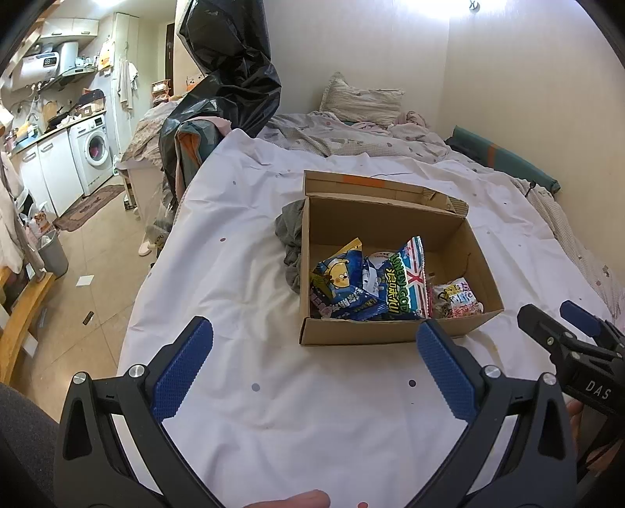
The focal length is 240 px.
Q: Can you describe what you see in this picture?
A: An open cardboard box holding colourful snack packets sits on a white sheet over a bed, with gripper fingers in front and a kitchen area in the background.
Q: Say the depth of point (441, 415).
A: 21.7 cm, roughly.
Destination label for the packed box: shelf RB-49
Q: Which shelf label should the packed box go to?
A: The packed box should go to shelf RB-49.
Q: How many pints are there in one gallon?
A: Eight pints.
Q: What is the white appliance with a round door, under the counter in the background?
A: A front-loading washing machine.
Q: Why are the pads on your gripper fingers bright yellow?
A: The pads on the gripper fingers are actually blue, not yellow.
